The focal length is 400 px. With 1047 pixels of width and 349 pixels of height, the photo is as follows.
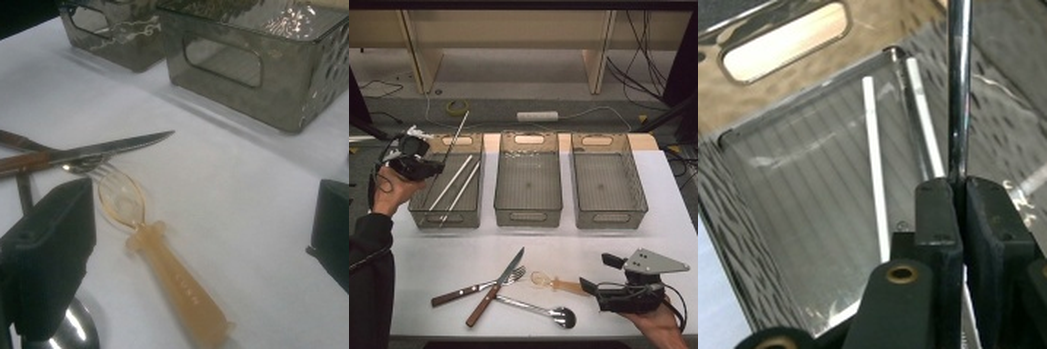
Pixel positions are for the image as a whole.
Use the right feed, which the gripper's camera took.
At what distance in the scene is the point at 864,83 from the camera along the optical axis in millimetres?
290

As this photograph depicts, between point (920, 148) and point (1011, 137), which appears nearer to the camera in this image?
point (1011, 137)

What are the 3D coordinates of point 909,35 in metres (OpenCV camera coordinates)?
(0.026, -0.097, 0.277)

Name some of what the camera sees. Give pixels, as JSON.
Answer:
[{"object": "thin metal chopstick", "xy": [958, 65]}]

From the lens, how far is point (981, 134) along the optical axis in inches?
9.77

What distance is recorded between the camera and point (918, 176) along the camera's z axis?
0.252m

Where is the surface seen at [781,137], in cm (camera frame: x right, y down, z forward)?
(-6.1, -2.5, 28.0)

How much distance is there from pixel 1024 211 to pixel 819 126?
147mm

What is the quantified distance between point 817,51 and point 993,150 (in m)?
0.136

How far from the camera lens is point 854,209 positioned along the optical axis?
24.8 cm

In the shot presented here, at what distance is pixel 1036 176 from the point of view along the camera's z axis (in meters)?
0.211

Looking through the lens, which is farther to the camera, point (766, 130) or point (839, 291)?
point (766, 130)

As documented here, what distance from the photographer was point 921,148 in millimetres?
257

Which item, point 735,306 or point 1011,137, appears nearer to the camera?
point 1011,137

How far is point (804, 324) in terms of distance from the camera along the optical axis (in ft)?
0.722

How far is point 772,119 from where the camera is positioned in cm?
28.9

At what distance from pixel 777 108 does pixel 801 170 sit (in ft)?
0.179
